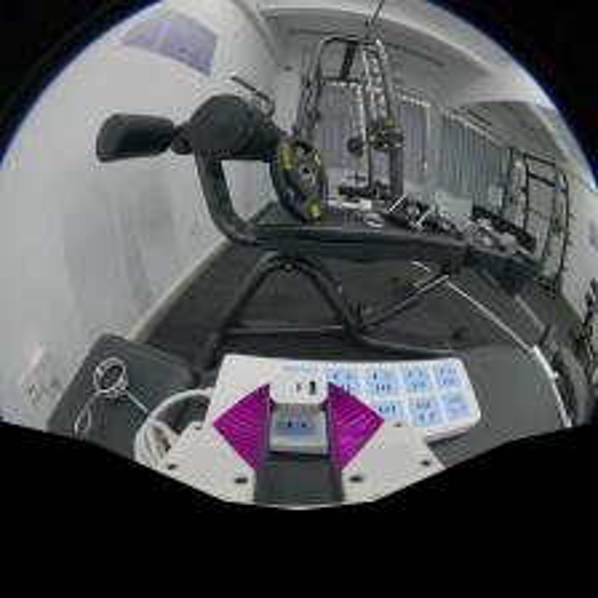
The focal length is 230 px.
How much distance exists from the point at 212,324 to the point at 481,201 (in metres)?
5.47

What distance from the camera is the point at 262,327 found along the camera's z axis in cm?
101.4

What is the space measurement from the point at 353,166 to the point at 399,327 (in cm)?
349.6

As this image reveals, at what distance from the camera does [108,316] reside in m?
0.70

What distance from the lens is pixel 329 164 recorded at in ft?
11.99

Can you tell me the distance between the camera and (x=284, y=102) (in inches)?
101.37

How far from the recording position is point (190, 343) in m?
1.01

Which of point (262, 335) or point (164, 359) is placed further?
point (262, 335)

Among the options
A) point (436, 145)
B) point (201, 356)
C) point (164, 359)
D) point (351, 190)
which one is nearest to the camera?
point (164, 359)

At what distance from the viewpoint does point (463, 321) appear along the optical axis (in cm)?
125.6

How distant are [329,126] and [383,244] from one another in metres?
3.91

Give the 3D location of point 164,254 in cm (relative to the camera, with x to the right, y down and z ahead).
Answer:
(-73.6, -23.6, 110.7)

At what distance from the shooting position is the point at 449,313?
1.33 metres

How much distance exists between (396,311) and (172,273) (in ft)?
3.89

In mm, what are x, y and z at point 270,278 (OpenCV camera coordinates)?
(-194, -132, 1600)

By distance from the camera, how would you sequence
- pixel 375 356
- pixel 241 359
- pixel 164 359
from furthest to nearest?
pixel 375 356
pixel 164 359
pixel 241 359

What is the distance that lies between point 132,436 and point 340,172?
438.7cm

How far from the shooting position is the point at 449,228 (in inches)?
25.58

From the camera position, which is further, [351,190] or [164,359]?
[351,190]

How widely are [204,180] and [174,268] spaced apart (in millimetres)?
790

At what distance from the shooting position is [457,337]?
3.572 feet

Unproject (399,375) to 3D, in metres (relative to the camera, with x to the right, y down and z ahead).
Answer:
(0.113, 0.087, 0.237)

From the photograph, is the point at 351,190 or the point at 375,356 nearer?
the point at 375,356
